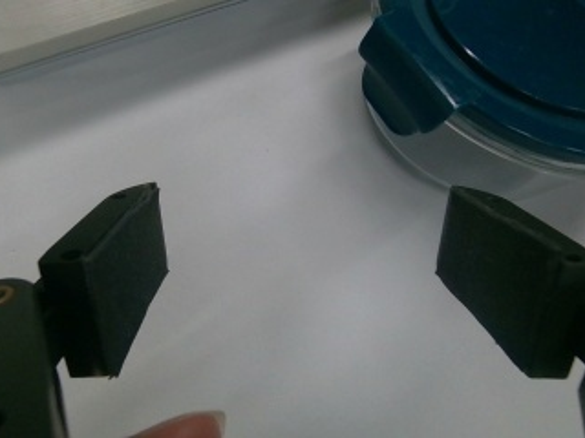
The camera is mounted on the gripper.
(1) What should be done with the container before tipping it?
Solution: Check the lid is latched.
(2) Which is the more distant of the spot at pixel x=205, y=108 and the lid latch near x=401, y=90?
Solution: The spot at pixel x=205, y=108
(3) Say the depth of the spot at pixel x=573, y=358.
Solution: Approximately 8.0cm
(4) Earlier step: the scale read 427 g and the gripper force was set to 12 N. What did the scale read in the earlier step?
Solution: The scale read 427 g.
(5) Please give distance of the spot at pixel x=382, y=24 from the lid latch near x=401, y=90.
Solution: Approximately 2.6cm
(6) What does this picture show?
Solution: Two black gripper jaws are open over a white surface, with a clear container with a dark teal lid at the upper right and a fingertip at the bottom edge.
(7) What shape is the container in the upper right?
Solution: It looks round.
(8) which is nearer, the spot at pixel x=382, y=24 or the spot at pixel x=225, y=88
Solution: The spot at pixel x=382, y=24
